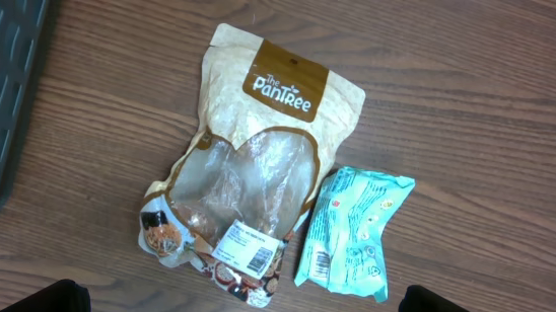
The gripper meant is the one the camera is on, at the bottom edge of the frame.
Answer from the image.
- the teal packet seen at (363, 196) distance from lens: 29 centimeters
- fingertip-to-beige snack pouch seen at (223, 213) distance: 18 centimeters
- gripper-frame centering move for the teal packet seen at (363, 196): 11 centimeters to the right, 6 centimeters down
